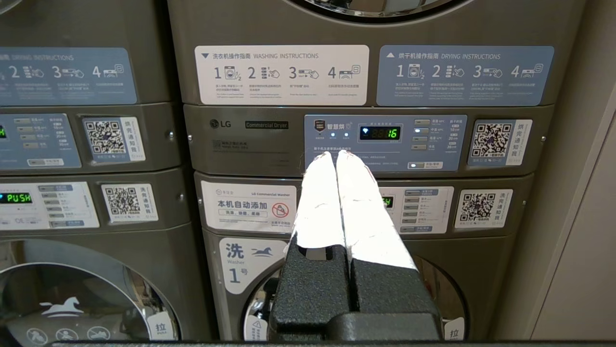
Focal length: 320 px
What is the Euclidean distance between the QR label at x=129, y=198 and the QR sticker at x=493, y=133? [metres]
Measured in 3D, the distance from the QR label at x=129, y=198 to the QR sticker at x=493, y=133 is 0.706 metres.
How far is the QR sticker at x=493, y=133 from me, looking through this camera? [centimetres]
The QR sticker at x=493, y=133 appears at a camera distance of 55.3 centimetres.
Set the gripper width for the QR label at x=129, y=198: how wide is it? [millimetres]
The QR label at x=129, y=198 measures 97 millimetres across.
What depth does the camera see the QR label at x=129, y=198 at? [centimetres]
Looking through the camera, the QR label at x=129, y=198 is about 63.4 centimetres away.
